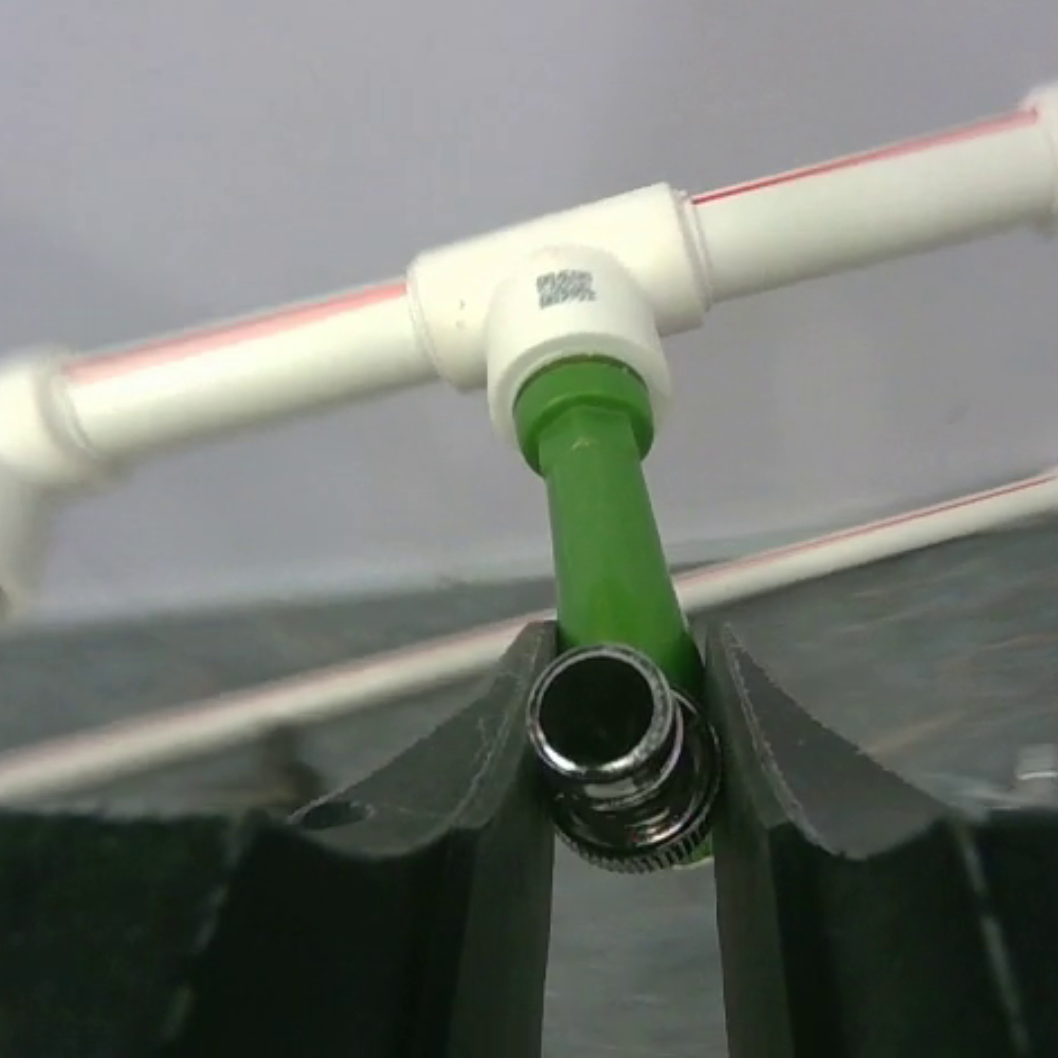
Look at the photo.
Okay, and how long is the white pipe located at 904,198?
3.1 inches

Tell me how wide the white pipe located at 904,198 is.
0.9 inches

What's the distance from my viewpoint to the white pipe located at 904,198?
7.6 inches

